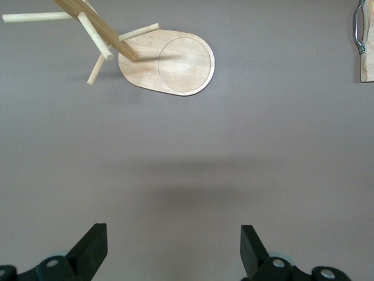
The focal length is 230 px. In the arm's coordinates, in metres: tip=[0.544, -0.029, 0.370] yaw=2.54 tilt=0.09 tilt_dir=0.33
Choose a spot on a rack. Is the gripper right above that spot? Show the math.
Rack: pixel (170, 61)
Spot straight below the gripper: (193, 143)
Offset right in the image ≈ -0.048 m
Offset up in the image ≈ 0.189 m
Image right, in the arm's axes = (cos(yaw), sin(yaw)) = (cos(2.54), sin(2.54)) = (-0.824, 0.566)
Image up, in the arm's axes = (-sin(yaw), cos(yaw)) = (-0.566, -0.824)
Move = offset right · image right + offset up · image up = -0.048 · (-0.824, 0.566) + 0.189 · (-0.566, -0.824) = (-0.067, -0.183) m
Goal = tip + move = (0.544, -0.029) + (-0.067, -0.183) = (0.477, -0.212) m
Length of the move = √((-0.067)² + (-0.183)²) = 0.195 m
Lined up (within 0.02 m)? 0.195 ≥ 0.02, so no
